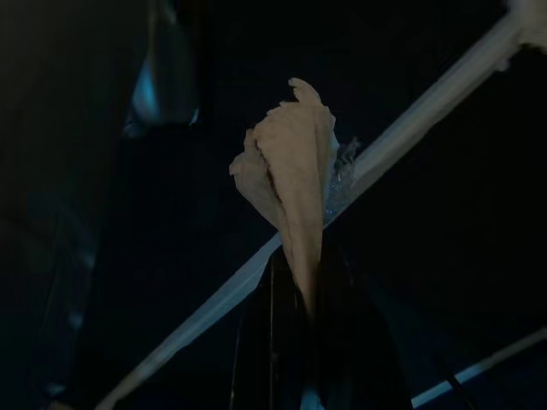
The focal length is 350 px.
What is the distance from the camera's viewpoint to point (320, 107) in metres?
0.096

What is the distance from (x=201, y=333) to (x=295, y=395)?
34.85 inches

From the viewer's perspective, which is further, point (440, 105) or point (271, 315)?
point (440, 105)

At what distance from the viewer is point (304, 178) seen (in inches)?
3.44

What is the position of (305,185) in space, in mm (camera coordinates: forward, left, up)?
(87, -8, 4)

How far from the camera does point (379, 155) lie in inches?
24.46

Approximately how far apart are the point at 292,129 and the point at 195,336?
89.1cm

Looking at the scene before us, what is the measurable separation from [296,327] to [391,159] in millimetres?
604

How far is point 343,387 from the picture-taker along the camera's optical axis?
6.3 centimetres

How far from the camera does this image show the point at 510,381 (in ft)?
2.901

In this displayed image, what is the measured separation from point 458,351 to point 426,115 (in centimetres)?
61.9

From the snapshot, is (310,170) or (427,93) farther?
(427,93)

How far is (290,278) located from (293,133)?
37 millimetres

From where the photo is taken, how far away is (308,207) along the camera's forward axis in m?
0.084

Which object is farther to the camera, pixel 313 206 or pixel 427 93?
pixel 427 93

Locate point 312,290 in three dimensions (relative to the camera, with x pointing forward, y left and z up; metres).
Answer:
(0.077, -0.009, -0.020)

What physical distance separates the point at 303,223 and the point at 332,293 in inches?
0.72

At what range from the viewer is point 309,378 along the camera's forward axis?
0.069 metres

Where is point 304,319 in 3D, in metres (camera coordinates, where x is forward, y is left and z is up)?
(0.071, -0.006, -0.024)

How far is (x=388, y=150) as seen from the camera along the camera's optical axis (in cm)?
61.8

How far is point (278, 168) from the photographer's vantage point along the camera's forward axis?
0.088 metres
